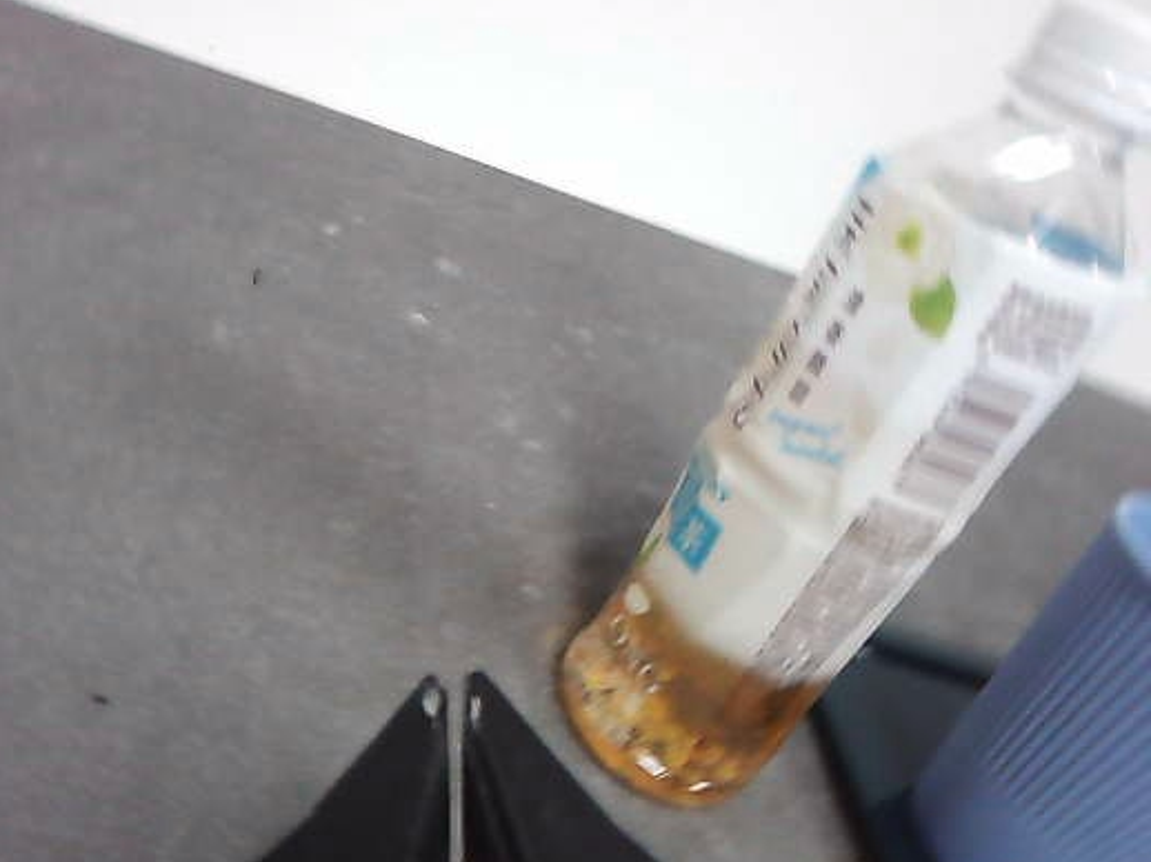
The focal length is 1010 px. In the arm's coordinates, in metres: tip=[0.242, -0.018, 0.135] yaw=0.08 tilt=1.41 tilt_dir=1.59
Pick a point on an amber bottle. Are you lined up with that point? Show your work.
Amber bottle: at (838, 432)
Where the gripper would land if it went straight down: below the picture
Error right in the picture ≈ 0.089 m
Error up in the picture ≈ 0.112 m
Picture right, in the arm's axes = (cos(yaw), sin(yaw)) = (cos(0.08), sin(0.08)) = (0.997, 0.080)
Picture up, in the arm's axes = (-sin(yaw), cos(yaw)) = (-0.080, 0.997)
Move = error right × picture right + error up × picture up = 0.089 × (0.997, 0.080) + 0.112 × (-0.080, 0.997) = (0.080, 0.119) m
Goal = tip + move = (0.242, -0.018) + (0.080, 0.119) = (0.322, 0.101) m
Distance to move = √(0.080² + 0.119²) = 0.143 m
Lined up (within 0.02 m)? 0.143 ≥ 0.02, so no
